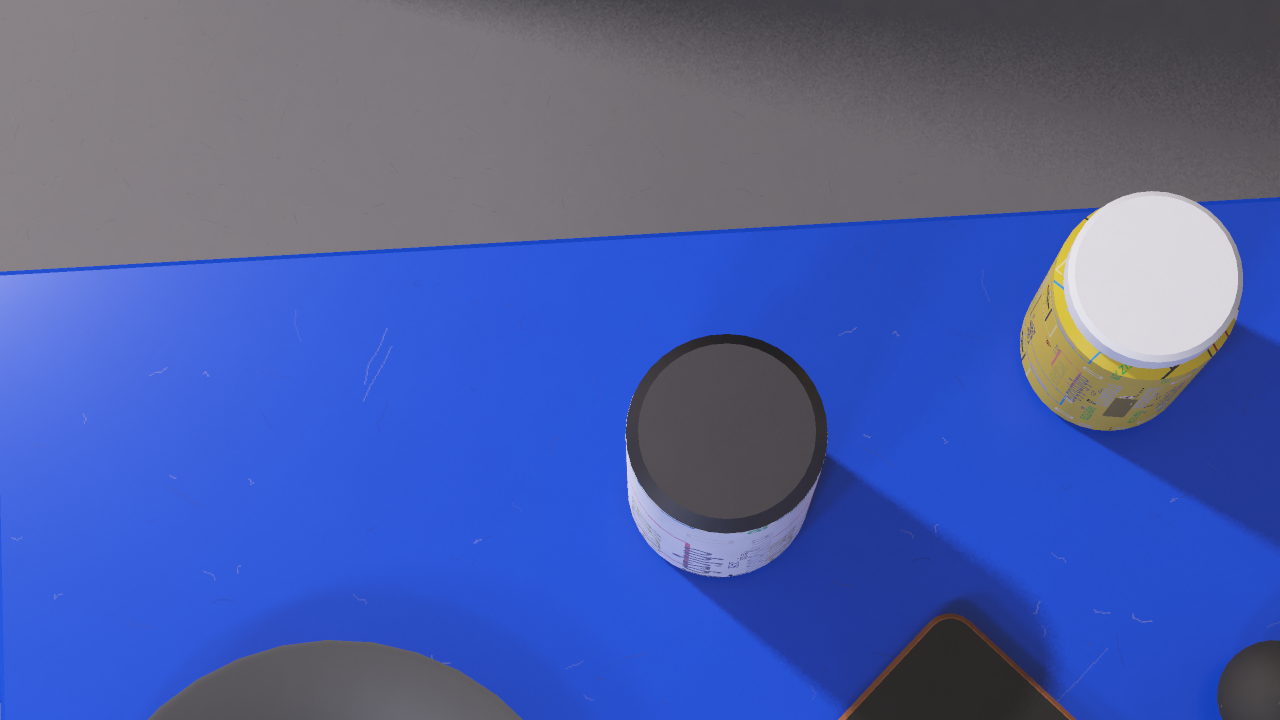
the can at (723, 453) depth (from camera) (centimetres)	104.9
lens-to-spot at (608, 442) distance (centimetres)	117.3
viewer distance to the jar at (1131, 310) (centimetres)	105.5
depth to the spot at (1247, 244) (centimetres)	118.7
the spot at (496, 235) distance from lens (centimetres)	184.4
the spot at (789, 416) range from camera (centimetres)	105.1
